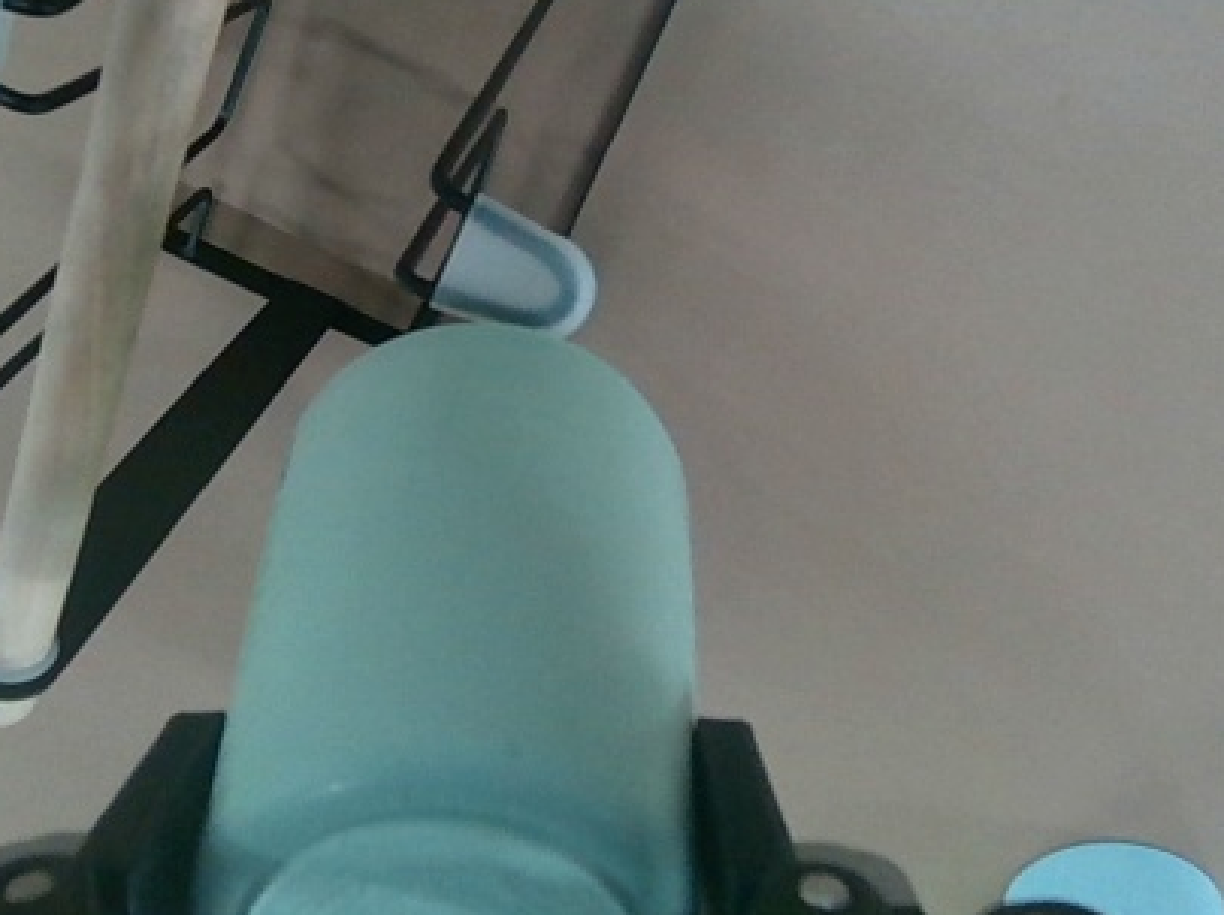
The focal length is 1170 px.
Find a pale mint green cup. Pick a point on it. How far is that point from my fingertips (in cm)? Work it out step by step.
Where the fingertips would meet: pixel (468, 774), depth ≈ 16.4 cm
Pale mint green cup: pixel (448, 874), depth ≈ 12.0 cm
Forward = object depth - fingertip depth = 12.0 - 16.4 = -4.4 cm
Right of the fingertips ≈ 0.1 cm
Down from the fingertips ≈ -0.5 cm
Distance = sqrt(forward^2 + right^2 + down^2) = sqrt((-4.4)^2 + 0.1^2 + (-0.5)^2) = 4.4 cm
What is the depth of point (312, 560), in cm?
15.4
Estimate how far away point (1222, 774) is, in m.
0.394
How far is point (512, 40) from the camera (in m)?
0.315
